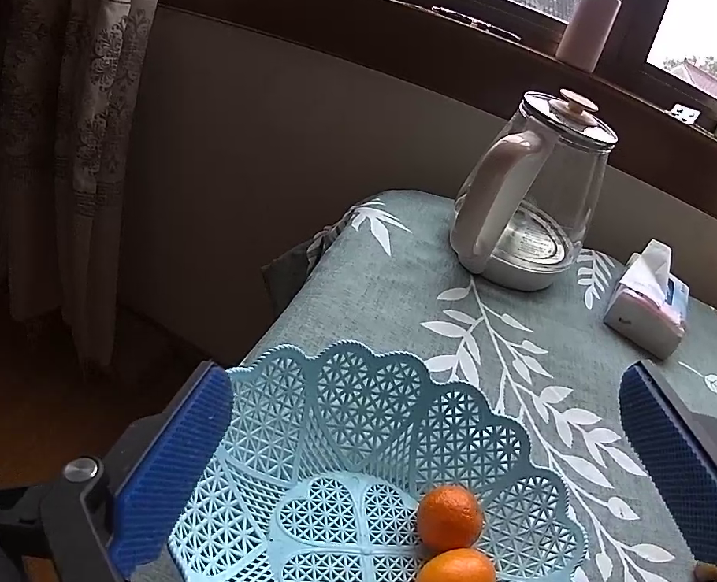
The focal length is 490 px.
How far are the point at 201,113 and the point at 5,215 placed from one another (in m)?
0.53

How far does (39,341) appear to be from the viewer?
1.05m

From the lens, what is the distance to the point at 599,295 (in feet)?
1.73

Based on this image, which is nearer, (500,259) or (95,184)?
(500,259)

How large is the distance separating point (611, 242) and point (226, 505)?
69.6cm

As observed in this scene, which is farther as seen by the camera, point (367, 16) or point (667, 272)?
point (367, 16)

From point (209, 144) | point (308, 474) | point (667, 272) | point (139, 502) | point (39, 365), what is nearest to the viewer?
point (139, 502)

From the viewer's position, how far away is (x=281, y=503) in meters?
0.25

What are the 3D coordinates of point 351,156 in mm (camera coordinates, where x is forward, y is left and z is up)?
(772, 13, 219)

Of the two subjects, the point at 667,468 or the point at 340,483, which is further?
the point at 340,483

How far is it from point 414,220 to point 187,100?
0.54 meters

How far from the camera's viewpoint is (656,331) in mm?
451

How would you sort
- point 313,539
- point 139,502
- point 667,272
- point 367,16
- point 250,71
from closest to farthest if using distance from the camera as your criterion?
point 139,502, point 313,539, point 667,272, point 367,16, point 250,71

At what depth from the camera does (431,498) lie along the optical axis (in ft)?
0.81

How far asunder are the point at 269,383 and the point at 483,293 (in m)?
0.29

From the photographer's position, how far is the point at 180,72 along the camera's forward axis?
31.34 inches

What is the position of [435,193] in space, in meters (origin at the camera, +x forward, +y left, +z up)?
(0.756, -0.122, 0.156)

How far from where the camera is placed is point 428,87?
67.9 centimetres

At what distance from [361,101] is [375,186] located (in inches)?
5.59

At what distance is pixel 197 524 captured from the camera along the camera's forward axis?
19.0 cm

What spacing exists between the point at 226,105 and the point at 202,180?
0.16m

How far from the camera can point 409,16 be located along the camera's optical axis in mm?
636

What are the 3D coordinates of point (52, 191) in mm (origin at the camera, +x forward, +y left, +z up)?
(891, 676, 189)
